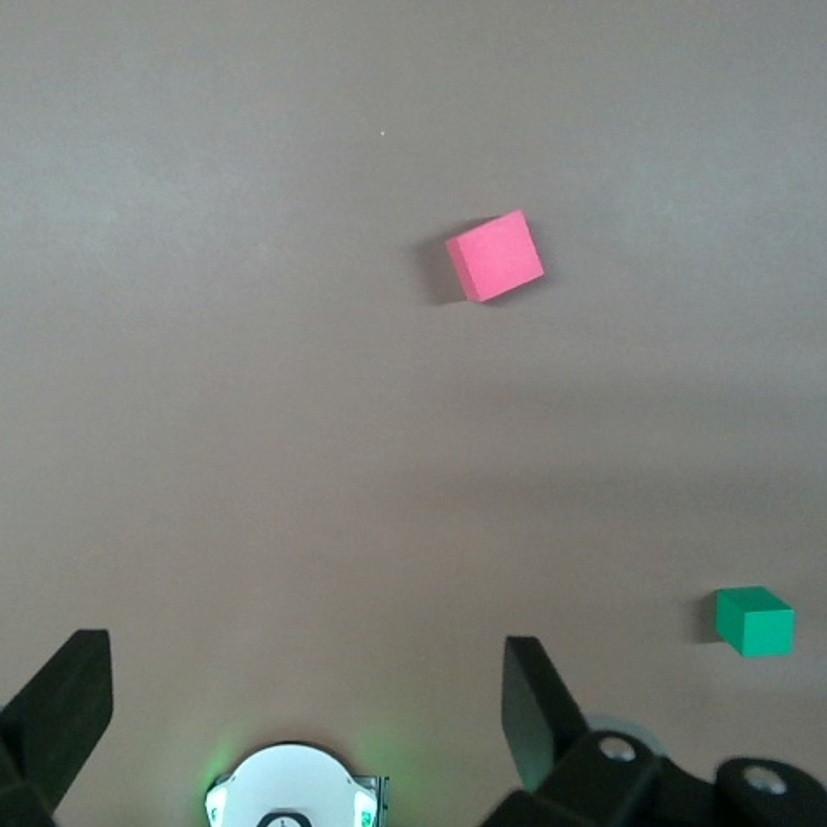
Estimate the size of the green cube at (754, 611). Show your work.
Physical span ≈ 7.2 cm
Opposite edges: (754, 586), (754, 655)
Apparent span = 655 - 586 = 69 px
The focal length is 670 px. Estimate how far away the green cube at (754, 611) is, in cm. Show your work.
Depth = focal length * physical span / apparent span = 670 * 7.2 / 69 = 69.9 cm
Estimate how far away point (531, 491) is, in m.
0.67
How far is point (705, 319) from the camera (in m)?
0.64
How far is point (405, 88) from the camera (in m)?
0.59
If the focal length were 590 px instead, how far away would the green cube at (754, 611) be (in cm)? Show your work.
Depth = focal length * physical span / apparent span = 590 * 7.2 / 69 = 61.6 cm
